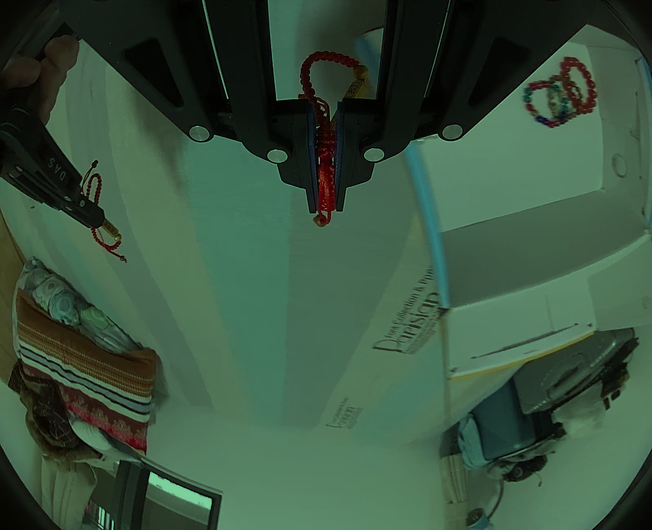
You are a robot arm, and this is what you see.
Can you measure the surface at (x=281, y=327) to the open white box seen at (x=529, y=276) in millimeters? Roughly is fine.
430
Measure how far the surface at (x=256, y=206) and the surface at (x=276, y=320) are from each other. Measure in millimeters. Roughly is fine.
245
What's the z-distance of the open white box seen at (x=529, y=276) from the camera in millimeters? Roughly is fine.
189
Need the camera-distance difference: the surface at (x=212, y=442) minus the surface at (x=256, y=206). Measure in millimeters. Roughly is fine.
504
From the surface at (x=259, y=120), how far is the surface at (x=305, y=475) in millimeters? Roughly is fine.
1188
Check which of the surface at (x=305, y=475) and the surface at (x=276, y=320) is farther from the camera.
surface at (x=305, y=475)
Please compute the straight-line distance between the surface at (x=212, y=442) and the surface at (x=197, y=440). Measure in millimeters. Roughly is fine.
71
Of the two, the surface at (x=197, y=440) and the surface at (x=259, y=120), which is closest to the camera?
surface at (x=259, y=120)
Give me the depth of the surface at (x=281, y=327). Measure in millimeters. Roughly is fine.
482
